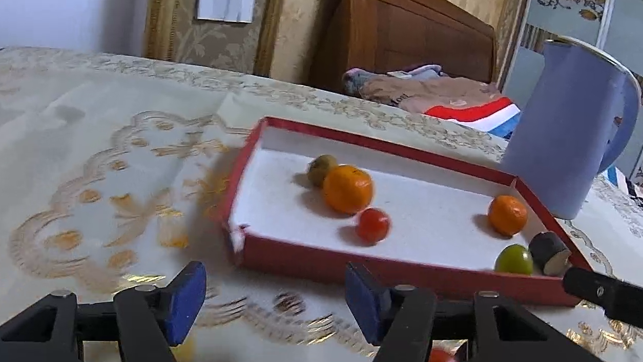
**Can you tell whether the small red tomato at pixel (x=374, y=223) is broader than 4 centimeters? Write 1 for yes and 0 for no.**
0

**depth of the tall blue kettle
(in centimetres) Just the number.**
41.4

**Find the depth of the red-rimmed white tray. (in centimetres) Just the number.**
33.9

